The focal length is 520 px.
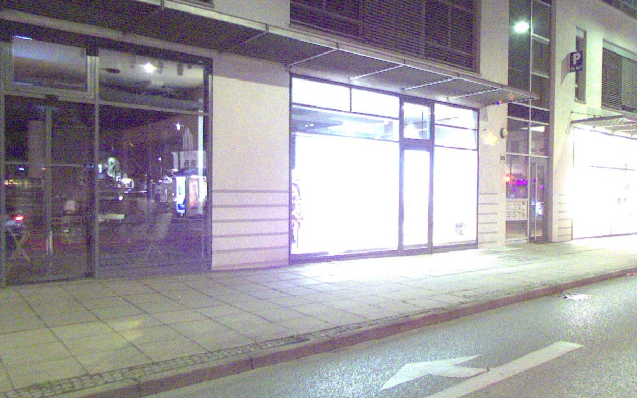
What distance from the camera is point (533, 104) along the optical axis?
15.2 meters

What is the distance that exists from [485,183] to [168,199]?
802 cm

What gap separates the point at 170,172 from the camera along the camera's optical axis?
12.2 meters

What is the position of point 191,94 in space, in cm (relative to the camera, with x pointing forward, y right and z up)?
(1156, -285, 224)

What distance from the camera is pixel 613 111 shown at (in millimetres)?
18415

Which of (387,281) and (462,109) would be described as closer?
(387,281)

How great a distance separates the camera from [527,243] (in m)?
14.5

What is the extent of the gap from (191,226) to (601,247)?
11.2 m

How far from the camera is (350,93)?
1204cm

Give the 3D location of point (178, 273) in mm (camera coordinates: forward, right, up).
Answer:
(8139, -2215, -1126)

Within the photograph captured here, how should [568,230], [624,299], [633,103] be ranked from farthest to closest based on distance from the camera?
1. [633,103]
2. [568,230]
3. [624,299]

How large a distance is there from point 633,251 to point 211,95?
11.4 meters

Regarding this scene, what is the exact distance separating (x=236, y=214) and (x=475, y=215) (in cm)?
712

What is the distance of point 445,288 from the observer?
777 cm

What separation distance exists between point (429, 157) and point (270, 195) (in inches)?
182

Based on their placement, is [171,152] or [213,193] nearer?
[213,193]

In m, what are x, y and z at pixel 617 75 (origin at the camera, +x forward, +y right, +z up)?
(19.37, 11.16, 4.46)

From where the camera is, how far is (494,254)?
1198 centimetres

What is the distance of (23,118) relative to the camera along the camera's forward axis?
12922 millimetres

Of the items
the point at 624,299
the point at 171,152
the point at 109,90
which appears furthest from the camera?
the point at 171,152

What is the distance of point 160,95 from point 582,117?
13.0m

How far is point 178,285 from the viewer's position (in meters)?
7.31

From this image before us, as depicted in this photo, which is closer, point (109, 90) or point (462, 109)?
point (109, 90)
